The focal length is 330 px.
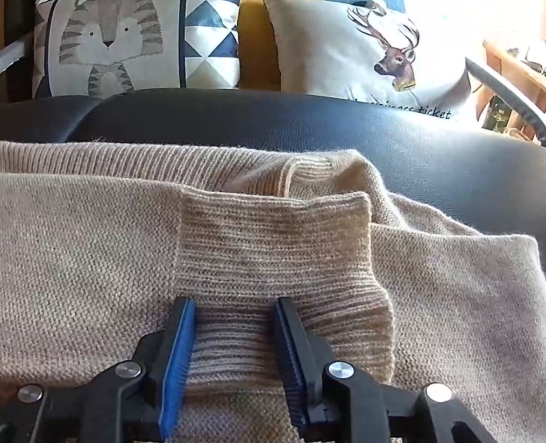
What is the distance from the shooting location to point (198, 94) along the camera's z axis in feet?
0.987

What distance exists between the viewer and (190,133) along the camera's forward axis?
25.0 centimetres

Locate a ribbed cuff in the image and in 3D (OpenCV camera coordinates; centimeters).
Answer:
(279, 252), at (0.3, 1.2, 13.5)

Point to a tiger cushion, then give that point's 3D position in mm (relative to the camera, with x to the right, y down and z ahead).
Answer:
(134,37), at (-275, -388, 571)

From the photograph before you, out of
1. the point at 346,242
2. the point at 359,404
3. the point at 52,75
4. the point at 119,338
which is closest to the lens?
the point at 359,404

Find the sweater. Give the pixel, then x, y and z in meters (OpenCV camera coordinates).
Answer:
(32, 273), at (-0.098, 0.022, 0.110)

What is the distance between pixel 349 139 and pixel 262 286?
178 mm

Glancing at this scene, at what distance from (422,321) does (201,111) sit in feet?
0.778

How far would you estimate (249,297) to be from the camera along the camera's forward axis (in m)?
0.123

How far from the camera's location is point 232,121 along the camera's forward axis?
267 mm

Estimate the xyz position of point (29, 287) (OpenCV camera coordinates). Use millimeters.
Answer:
(-96, 27, 105)

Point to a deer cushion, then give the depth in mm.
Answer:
(366, 53), 605 mm

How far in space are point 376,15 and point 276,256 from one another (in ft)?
2.372

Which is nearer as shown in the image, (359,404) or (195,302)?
(359,404)

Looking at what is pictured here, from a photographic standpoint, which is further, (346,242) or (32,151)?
(32,151)

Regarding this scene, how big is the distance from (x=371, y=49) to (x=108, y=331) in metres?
0.694

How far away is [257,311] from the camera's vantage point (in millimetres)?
120

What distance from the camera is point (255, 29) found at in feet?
2.187

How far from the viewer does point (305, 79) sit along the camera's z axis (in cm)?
61.7

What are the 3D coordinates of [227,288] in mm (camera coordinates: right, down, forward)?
(-17, 25, 125)

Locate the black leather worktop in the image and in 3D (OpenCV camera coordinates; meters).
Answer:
(479, 155), at (0.206, -0.064, 0.279)

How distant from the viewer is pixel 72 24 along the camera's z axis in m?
0.541
